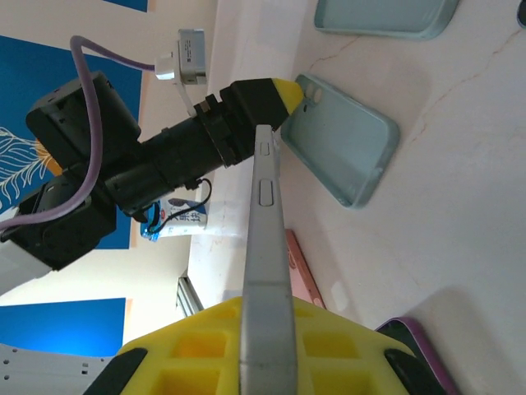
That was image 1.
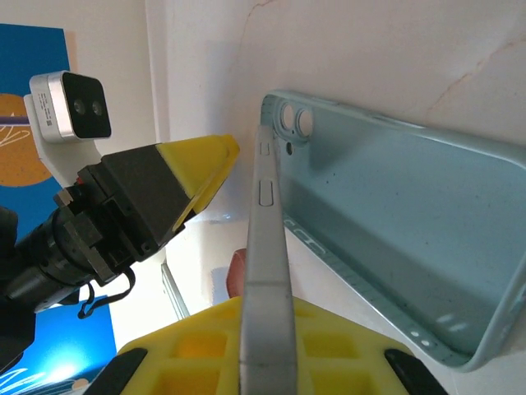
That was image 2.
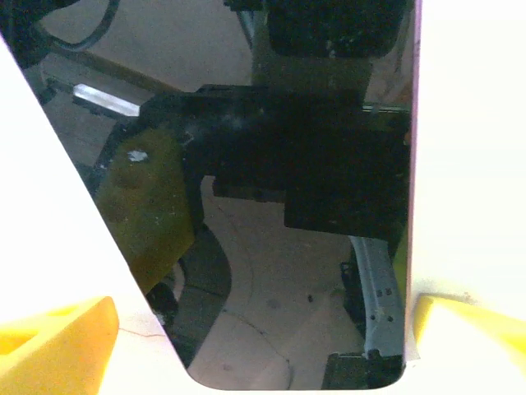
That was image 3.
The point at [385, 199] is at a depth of 76 mm.
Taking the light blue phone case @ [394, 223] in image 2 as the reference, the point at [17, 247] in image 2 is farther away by 100 mm.
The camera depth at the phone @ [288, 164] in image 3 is 74 mm.
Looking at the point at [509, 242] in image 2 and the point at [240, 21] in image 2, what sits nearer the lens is the point at [509, 242] in image 2.
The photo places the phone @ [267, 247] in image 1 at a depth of 80 mm.
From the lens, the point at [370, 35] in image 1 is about 249 mm away.
